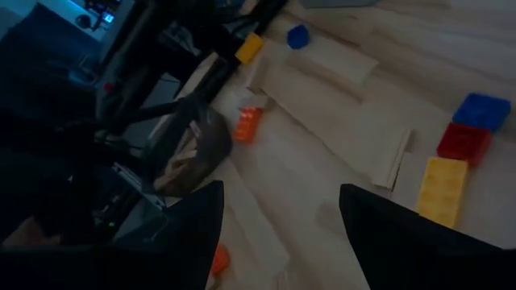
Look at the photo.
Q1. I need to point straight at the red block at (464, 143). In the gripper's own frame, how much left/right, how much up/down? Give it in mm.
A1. right 179 millimeters / down 26 millimeters

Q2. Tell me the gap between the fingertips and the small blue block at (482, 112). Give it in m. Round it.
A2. approx. 0.24 meters

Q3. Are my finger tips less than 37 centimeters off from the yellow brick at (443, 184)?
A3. yep

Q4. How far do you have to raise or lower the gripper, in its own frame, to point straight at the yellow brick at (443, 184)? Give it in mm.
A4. down 62 millimeters

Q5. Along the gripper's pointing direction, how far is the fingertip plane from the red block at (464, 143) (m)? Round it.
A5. approx. 0.13 meters

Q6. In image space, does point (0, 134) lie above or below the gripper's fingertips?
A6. above

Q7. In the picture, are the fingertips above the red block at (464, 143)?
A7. nope

